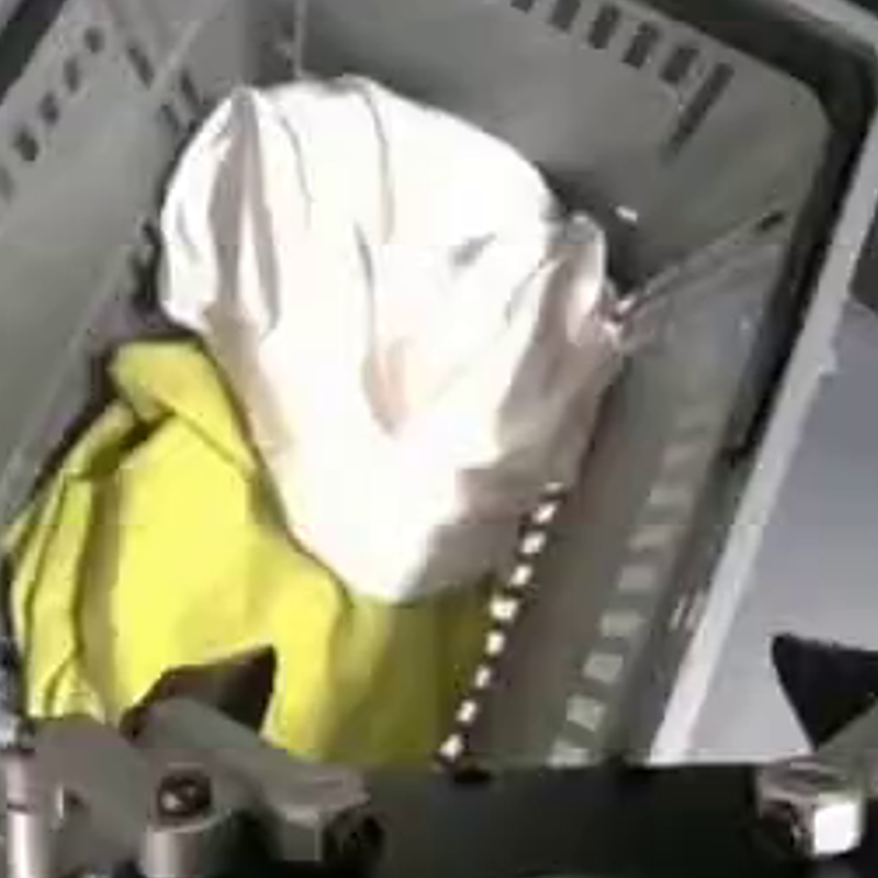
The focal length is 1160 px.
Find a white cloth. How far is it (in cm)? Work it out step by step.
Location: (386, 274)
Edge pixels: (193, 142), (548, 480)
Size in pixels = √((548 - 193)² + (480 - 142)²) = 490 px
Real size ≈ 22.2 cm
Depth = focal length × real size / size in pixels = 1160 × 22.2 / 490 = 52.6 cm
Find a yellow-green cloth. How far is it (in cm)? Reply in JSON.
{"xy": [159, 571], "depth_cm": 49.2}
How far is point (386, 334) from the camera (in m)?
0.50
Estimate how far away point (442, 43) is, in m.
0.51
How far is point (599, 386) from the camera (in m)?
0.54
